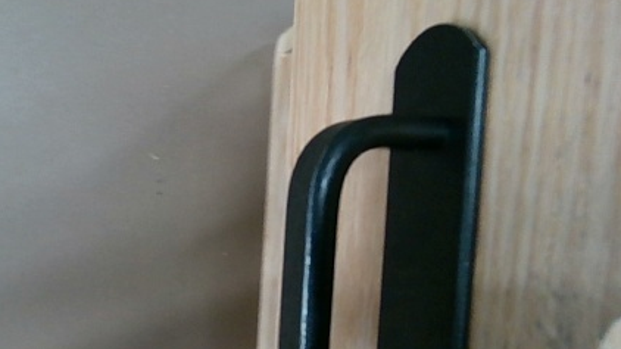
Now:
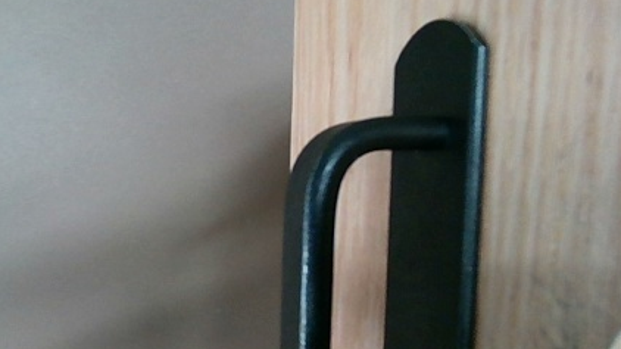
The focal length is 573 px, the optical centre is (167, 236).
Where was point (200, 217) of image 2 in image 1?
[47, 222]
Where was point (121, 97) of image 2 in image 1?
out of view
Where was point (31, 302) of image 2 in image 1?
out of view
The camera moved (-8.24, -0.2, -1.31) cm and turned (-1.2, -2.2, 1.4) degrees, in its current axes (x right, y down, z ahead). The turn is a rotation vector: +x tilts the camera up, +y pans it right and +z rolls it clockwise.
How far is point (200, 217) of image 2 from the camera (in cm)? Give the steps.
In image 1: (47, 222)
Lens distortion: small
With the camera's turn undone = (47, 222) rotated by (1.2, 2.2, -1.4) degrees = (69, 213)
Disparity in x = 69 - 200 = -131 px
Pixels from centre = 69 - 167 = -98 px
Depth = (focal length * move right - pixels from centre * move ahead) / disparity = (573 * (-8.24) - (-98) * (-1.31)) / (-131) = (-4721.52 - 128.38) / (-131) = -4849.9 / (-131) = 37.0 cm
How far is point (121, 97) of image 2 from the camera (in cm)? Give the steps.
In image 1: out of view, so can't triangulate
Estimated depth: about 34.7 cm
